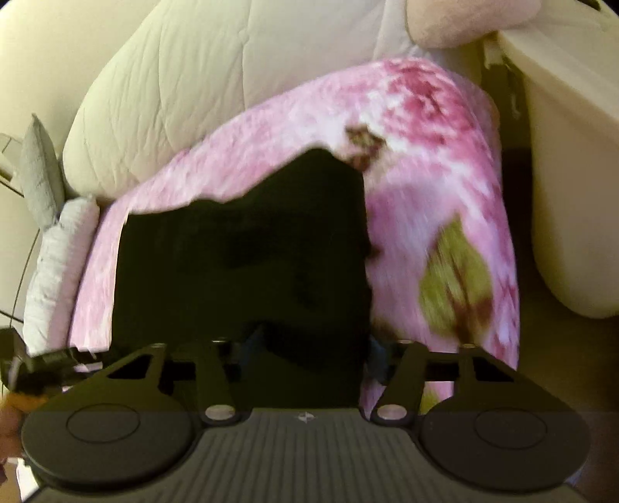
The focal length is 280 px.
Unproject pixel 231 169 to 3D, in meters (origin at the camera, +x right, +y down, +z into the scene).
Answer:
(-0.096, -0.119, 0.347)

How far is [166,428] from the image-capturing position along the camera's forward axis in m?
0.047

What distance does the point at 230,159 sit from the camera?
36.0 cm

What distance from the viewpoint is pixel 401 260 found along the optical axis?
178 mm

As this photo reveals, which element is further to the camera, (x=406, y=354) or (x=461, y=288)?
(x=461, y=288)

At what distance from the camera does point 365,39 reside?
0.260m

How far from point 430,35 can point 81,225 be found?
95.8 centimetres

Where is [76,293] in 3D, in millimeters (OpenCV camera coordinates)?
(-721, 95, 689)

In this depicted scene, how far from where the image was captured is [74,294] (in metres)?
0.679

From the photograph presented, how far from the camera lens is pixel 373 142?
0.227 metres

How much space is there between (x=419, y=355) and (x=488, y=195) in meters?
0.141

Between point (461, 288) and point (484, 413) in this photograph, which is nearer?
point (484, 413)

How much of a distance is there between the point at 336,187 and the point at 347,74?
0.688 ft

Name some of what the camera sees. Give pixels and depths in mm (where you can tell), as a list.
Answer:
- blanket [445,193]: 176 mm
- grey cushion [38,171]
- cream quilted duvet [232,77]: 331 mm
- white pillow [57,255]: 643 mm

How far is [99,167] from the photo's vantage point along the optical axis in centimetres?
62.3

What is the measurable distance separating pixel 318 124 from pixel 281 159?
5.6cm

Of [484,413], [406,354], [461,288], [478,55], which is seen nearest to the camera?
[484,413]

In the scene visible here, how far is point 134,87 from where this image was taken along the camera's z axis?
0.382 m
